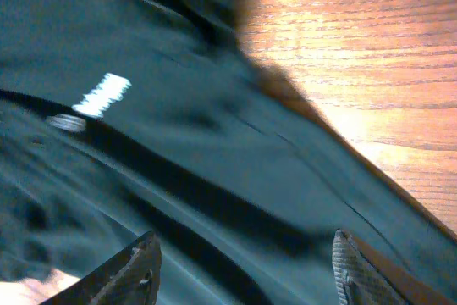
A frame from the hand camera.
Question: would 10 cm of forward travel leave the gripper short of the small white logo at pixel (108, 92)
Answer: Yep

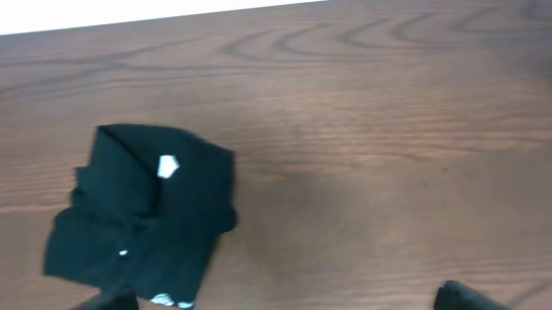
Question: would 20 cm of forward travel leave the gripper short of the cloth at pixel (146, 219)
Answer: Yep

